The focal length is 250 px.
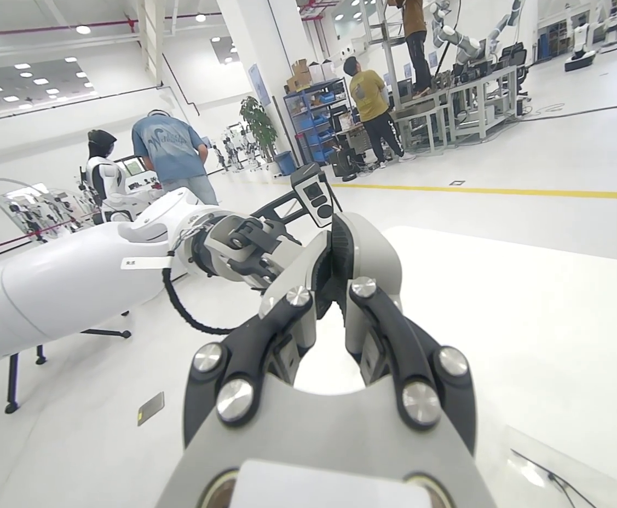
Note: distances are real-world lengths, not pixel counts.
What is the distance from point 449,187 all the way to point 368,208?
2.870 feet

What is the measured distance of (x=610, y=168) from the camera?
1645 millimetres

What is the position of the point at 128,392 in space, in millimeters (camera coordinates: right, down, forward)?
(-1051, 804, 1655)

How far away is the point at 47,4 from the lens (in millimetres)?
4225

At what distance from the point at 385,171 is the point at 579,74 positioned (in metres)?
4.266

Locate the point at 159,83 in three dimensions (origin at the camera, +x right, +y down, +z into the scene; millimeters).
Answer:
(-3625, -4214, 5907)

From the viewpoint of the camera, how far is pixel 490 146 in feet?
9.375

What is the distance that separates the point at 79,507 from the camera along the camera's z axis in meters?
1.180

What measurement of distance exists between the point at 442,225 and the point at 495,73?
8.976 ft

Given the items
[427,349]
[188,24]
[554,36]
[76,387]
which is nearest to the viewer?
[427,349]

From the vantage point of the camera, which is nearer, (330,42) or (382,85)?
(382,85)

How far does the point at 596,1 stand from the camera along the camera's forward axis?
3.223 meters

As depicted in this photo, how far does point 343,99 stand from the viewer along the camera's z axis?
4414 mm

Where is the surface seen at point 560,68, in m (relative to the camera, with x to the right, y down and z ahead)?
(5.046, -3.725, 4.055)

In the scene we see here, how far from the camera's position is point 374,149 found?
3626 millimetres

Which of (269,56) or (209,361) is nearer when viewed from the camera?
(209,361)

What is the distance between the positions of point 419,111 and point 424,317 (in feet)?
13.441

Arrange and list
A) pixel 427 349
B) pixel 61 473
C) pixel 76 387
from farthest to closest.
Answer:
pixel 76 387, pixel 61 473, pixel 427 349

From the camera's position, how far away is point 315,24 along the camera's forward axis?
570.4 cm

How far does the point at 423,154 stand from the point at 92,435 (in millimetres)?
4350

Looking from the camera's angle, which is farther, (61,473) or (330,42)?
(330,42)

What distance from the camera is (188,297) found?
2.367m

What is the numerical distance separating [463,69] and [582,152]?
1.914 m
